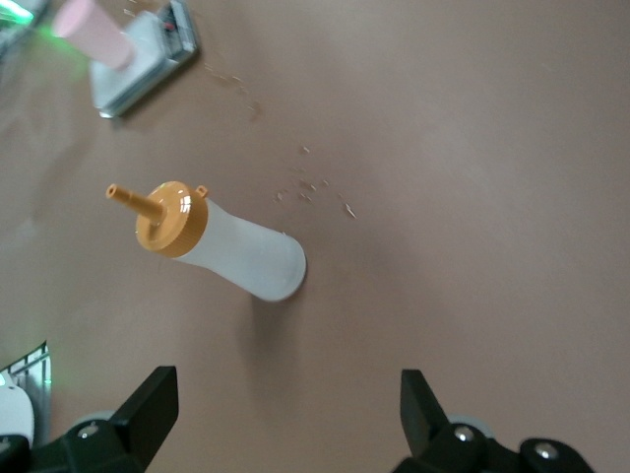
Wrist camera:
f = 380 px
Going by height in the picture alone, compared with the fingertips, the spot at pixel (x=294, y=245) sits higher.
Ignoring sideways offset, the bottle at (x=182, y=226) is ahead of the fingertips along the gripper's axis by 10.0cm.
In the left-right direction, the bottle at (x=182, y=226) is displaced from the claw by 7.9cm to the left.
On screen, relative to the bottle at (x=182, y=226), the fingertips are lower.
